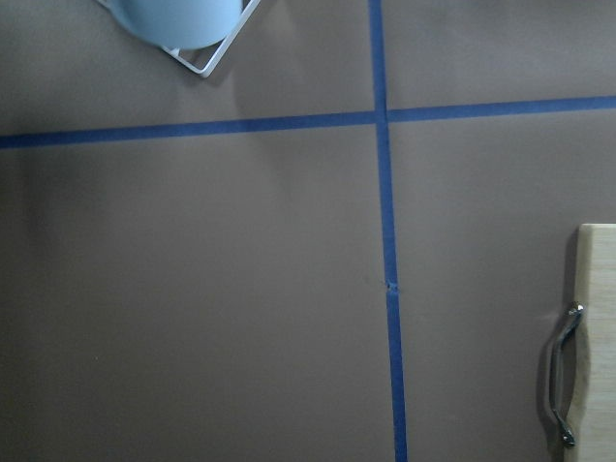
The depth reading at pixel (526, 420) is 0.366 m.
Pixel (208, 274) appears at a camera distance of 0.354 m.
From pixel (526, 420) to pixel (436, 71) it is 0.290 m.
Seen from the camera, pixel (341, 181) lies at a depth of 0.351 m.
